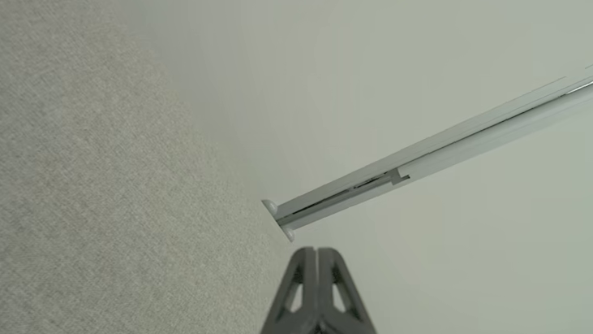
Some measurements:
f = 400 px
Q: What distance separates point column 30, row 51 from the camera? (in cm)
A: It's 31.0 centimeters away.
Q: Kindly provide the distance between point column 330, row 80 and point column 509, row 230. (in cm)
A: ~43.3 centimeters
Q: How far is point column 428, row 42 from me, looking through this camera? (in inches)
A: Somewhere near 24.5 inches.
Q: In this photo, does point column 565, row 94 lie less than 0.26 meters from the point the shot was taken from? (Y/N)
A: N.
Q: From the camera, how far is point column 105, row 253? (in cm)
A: Estimated at 28.1 centimeters.
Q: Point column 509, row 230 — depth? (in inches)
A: I'd estimate 28.0 inches.
